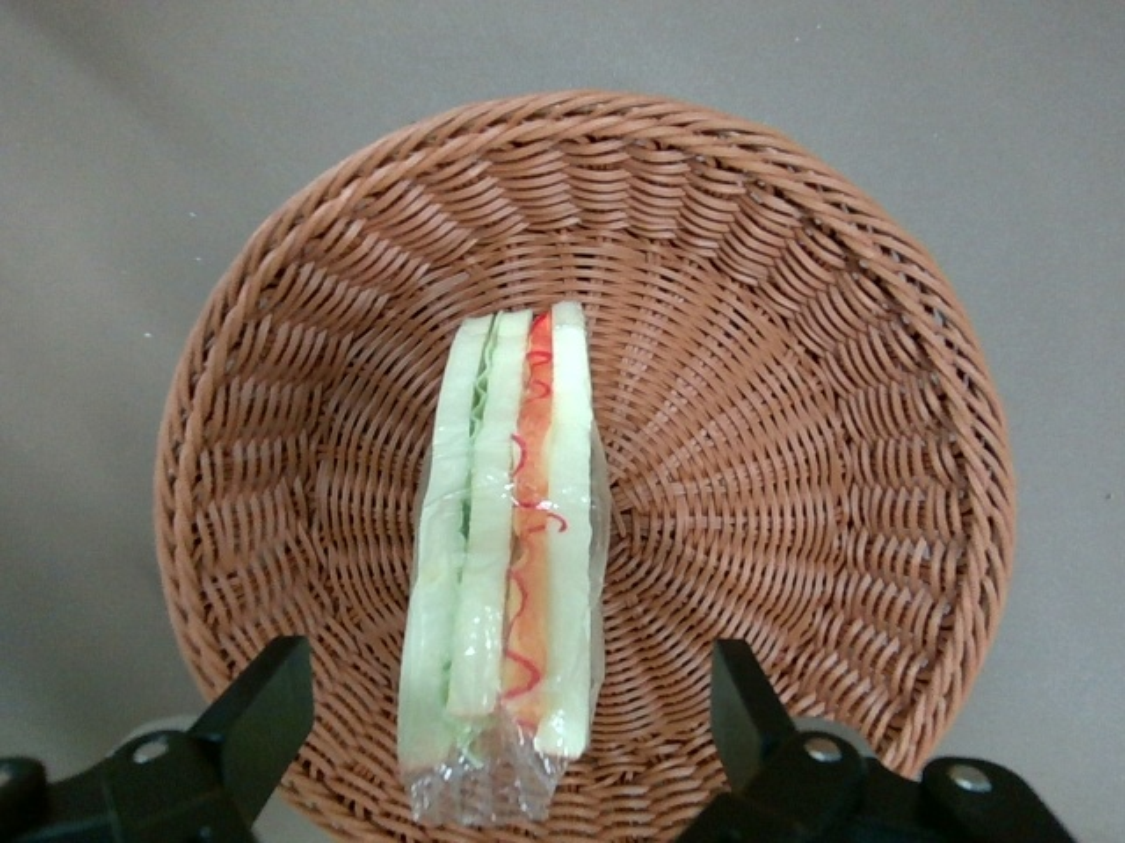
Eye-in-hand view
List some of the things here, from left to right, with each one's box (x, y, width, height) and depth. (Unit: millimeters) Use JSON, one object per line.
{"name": "brown wicker basket", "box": [155, 91, 859, 750], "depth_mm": 264}
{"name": "wrapped sandwich", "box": [397, 302, 213, 523], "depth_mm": 171}

